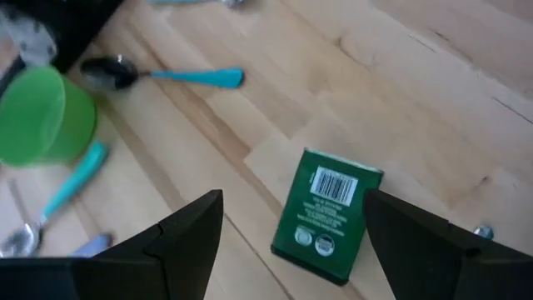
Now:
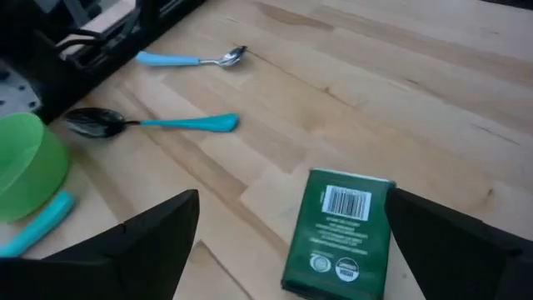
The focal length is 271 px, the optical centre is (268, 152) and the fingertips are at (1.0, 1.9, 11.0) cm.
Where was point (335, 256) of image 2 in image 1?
[317, 232]
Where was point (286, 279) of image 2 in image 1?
[274, 245]
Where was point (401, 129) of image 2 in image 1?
[412, 98]
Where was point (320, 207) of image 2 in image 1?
[309, 186]
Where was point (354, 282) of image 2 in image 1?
[329, 257]
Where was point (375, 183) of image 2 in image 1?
[362, 171]
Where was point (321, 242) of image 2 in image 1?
[305, 219]
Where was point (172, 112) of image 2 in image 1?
[180, 61]
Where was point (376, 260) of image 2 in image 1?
[350, 241]
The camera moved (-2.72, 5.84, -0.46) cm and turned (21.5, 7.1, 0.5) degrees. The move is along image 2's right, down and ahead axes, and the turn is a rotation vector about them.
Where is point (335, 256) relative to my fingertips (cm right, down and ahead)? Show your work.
Match in image 1: (317, 232)
Lens distortion: small
With the camera's turn undone = (317, 232) rotated by (-21.5, -7.1, -0.5) degrees = (291, 360)
Disparity in y = 360 - 256 = 104 px
Pixels from centre = 360 - 152 = 208 px
Depth = (focal length · move down - pixels from centre · move ahead) / disparity = (271 · 5.84 - 208 · (-0.46)) / 104 = (1582.64 - (-95.68)) / 104 = 1678.32 / 104 = 16.1 cm
Right of the camera = (x - centre x) · depth / focal length = (335 - 268) · 16.1 / 271 = 4.0 cm
Down from the camera = (y - centre y) · depth / focal length = (256 - 152) · 16.1 / 271 = 6.2 cm
From the fingertips = (right, down, depth) - fingertips = (4.0, 6.2, 16.1) - (1.0, 1.9, 11.0) = (3.0, 4.3, 5.1) cm
Would the fingertips close on that exact spot? no
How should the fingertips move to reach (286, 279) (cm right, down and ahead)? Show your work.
Match in image 1: (274, 245)
Lens distortion: small
With the camera's turn undone = (274, 245) rotated by (-21.5, -7.1, -0.5) degrees = (239, 384)
Disparity in y = 384 - 279 = 105 px
Pixels from centre = 384 - 152 = 232 px
Depth = (focal length · move down - pixels from centre · move ahead) / disparity = (271 · 5.84 - 232 · (-0.46)) / 105 = (1582.64 - (-106.72)) / 105 = 1689.36 / 105 = 16.1 cm
Right of the camera = (x - centre x) · depth / focal length = (286 - 268) · 16.1 / 271 = 1.1 cm
Down from the camera = (y - centre y) · depth / focal length = (279 - 152) · 16.1 / 271 = 7.5 cm
From the fingertips = (right, down, depth) - fingertips = (1.1, 7.5, 16.1) - (1.0, 1.9, 11.0) = (0.1, 5.6, 5.1) cm
Would the fingertips close on that exact spot? no
